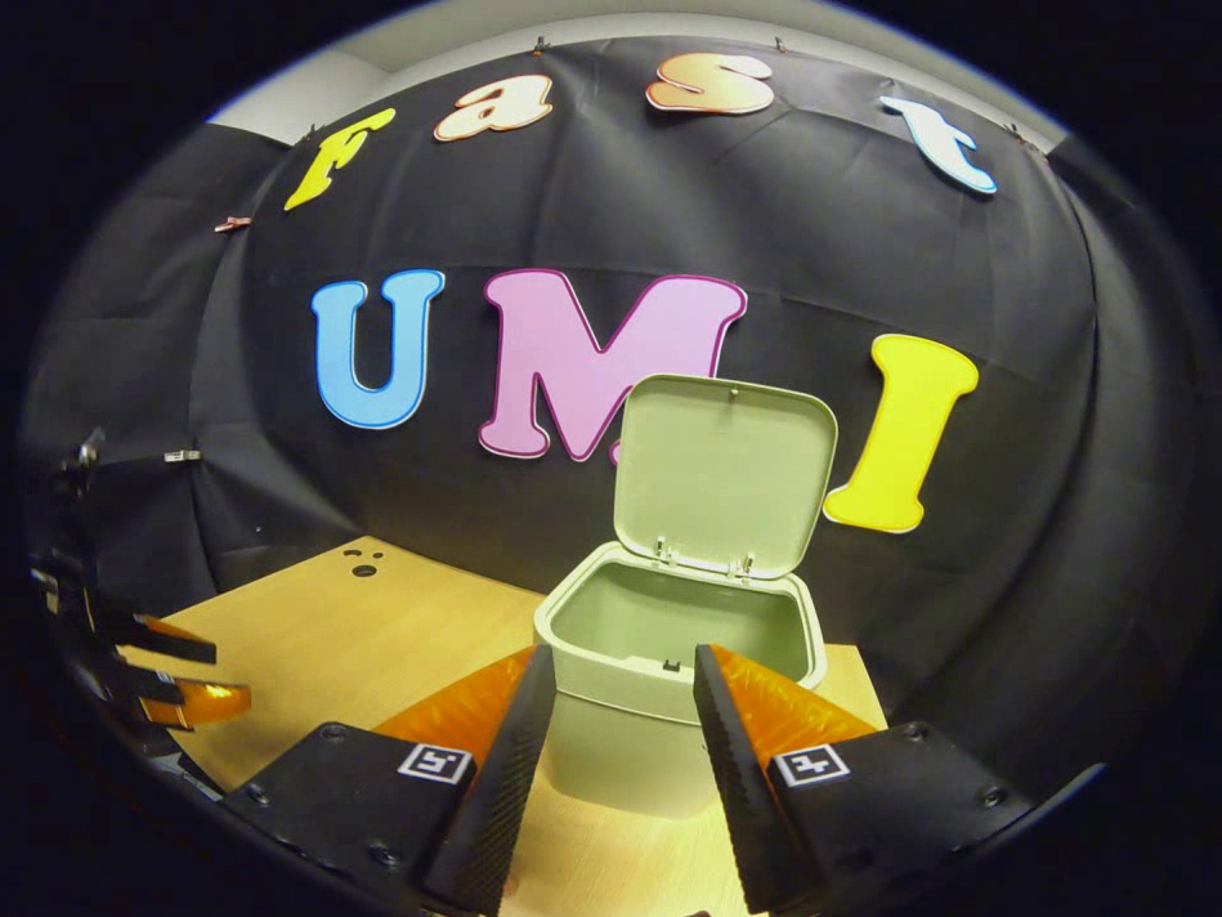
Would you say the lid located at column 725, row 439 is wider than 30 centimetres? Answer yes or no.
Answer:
no
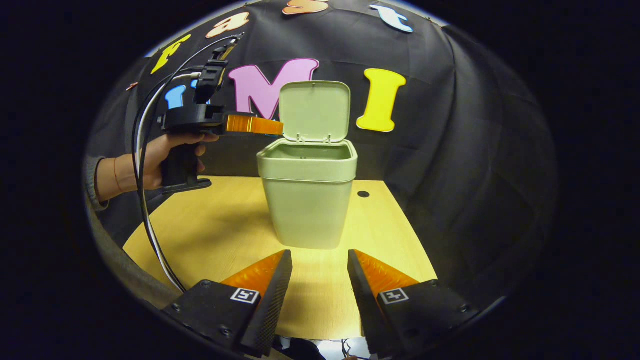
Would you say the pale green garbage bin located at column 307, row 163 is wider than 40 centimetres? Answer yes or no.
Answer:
no
